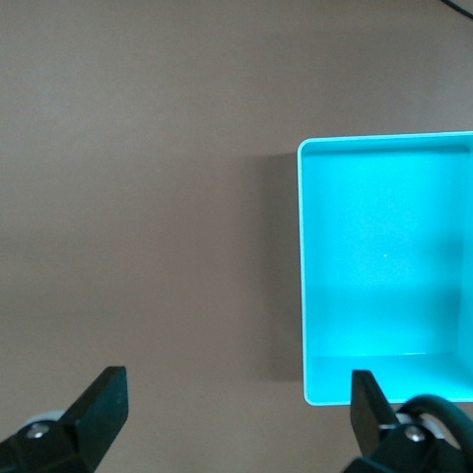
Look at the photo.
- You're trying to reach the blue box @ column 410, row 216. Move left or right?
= right
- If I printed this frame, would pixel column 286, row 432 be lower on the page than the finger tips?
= yes
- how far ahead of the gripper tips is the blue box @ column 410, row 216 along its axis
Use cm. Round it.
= 36
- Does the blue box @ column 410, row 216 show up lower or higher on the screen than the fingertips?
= higher
